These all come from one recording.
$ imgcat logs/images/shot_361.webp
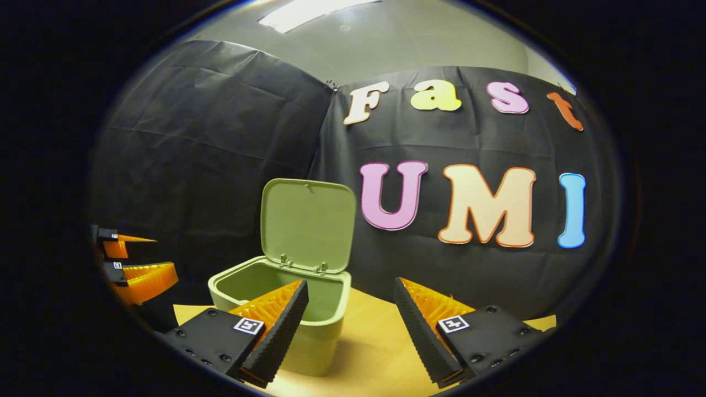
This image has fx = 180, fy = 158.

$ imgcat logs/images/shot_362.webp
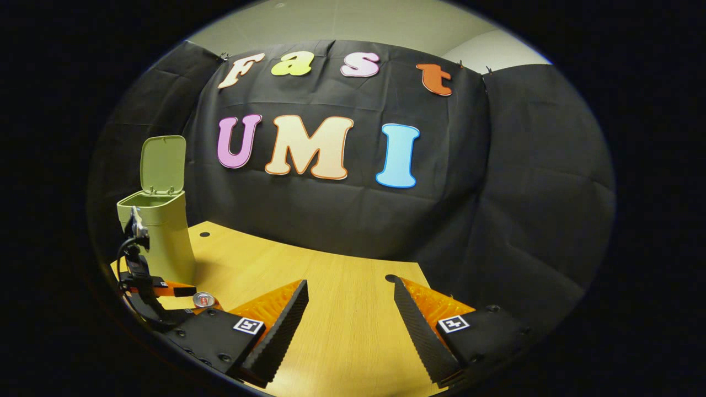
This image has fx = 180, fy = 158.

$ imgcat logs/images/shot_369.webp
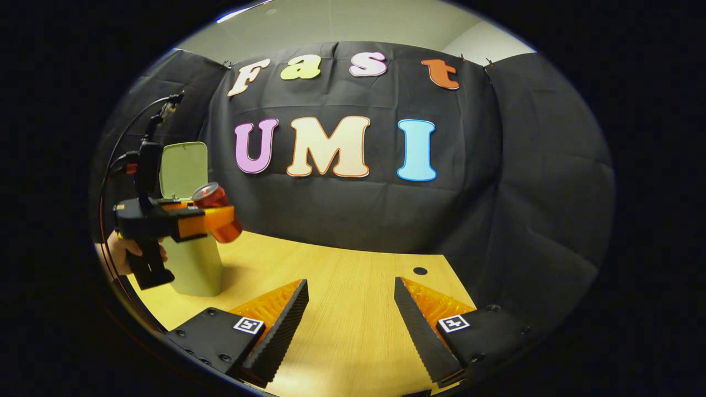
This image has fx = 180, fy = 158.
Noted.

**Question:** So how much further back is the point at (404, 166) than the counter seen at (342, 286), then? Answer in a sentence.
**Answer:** The additional distance from the camera to the point at (404, 166), beyond the counter seen at (342, 286), is 18.5 centimetres.

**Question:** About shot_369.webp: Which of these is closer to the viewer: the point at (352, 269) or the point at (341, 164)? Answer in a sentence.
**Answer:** The point at (352, 269) and the point at (341, 164) differ in depth, and the closer of them is the point at (352, 269).

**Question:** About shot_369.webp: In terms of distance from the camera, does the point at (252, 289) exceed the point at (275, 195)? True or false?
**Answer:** false

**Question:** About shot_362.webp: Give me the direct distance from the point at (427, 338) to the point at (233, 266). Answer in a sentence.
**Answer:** The direct distance between the point at (427, 338) and the point at (233, 266) works out to 58.4 centimetres.

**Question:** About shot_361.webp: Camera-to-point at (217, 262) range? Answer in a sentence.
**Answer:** As far as I can tell, the point at (217, 262) is 70.8 centimetres from the camera.

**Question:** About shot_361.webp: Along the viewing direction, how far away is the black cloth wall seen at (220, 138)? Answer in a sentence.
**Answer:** The black cloth wall seen at (220, 138) is at a depth of 61.5 centimetres.

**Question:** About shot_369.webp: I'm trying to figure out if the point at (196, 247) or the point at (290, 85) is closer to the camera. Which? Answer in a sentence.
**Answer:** Of the point at (196, 247) and the point at (290, 85), the camera is closer to the point at (196, 247).

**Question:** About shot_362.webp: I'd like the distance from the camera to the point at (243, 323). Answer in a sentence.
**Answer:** The distance from the camera to the point at (243, 323) is 6.4 centimetres.

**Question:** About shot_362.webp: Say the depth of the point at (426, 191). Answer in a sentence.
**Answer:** The point at (426, 191) is at a depth of 65.8 centimetres.

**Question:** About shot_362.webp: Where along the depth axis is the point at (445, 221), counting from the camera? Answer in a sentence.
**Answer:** The point at (445, 221) sits 70.3 centimetres from the camera.

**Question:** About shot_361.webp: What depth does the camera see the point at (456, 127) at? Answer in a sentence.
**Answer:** Measured from the camera, the point at (456, 127) is 54.0 centimetres away.

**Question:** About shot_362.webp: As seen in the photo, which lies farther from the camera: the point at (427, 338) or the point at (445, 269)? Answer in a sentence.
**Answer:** Between the point at (427, 338) and the point at (445, 269), the more distant from the lens is the point at (445, 269).

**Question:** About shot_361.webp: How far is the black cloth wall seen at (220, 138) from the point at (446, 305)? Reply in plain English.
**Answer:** Straight-line distance, the black cloth wall seen at (220, 138) to the point at (446, 305): 96.6 centimetres.

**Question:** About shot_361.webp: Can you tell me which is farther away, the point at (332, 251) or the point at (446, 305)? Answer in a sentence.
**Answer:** Comparing the point at (446, 305) and the point at (332, 251), the more distant object is the point at (332, 251).

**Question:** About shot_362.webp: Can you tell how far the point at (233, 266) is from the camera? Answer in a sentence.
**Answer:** The distance from the camera to the point at (233, 266) comes out to 46.9 centimetres.

